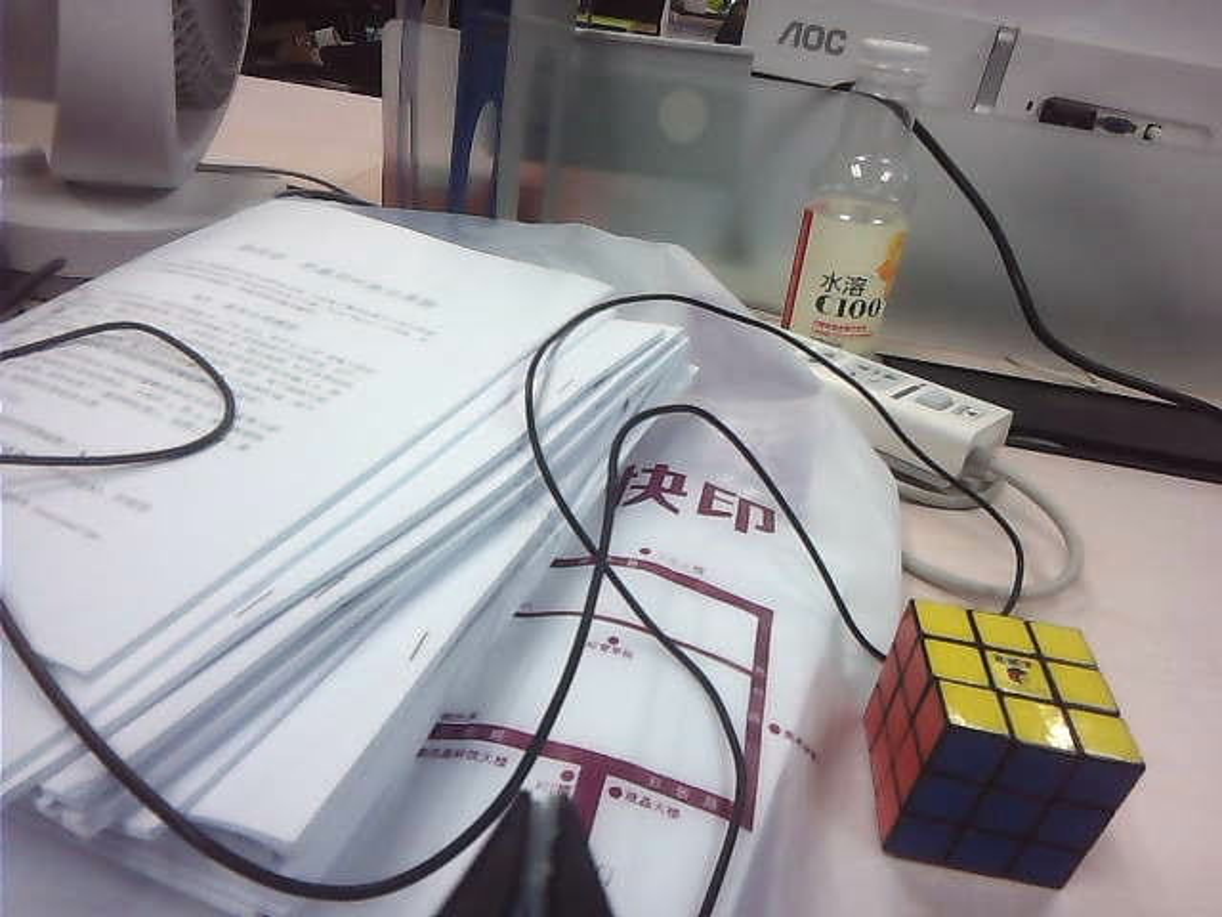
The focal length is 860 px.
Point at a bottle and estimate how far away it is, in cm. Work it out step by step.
Pixel: (854, 220)
Edge pixels: (822, 183), (909, 204)
Apparent size = sqrt((909 - 822)^2 + (204 - 183)^2) = 89 px
Physical size ≈ 5.3 cm
Depth = focal length * physical size / apparent size = 860 * 5.3 / 89 = 51.2 cm
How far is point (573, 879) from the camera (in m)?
0.081
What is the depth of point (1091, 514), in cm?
47.0
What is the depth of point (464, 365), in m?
0.336
